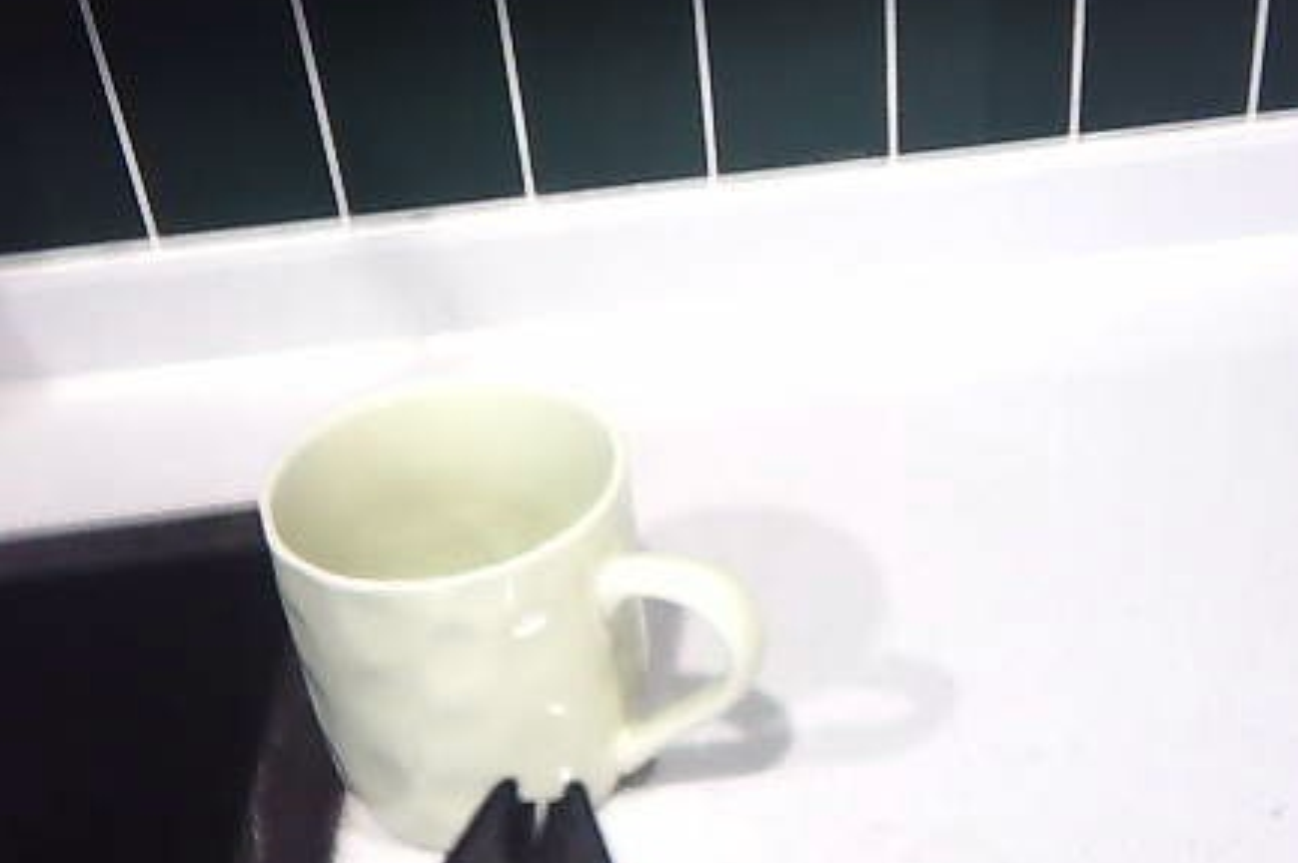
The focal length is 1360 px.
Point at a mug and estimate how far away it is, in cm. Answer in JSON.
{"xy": [508, 672], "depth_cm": 31.3}
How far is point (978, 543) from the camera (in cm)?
43.6
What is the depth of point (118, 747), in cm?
48.7
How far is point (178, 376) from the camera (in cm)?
57.5
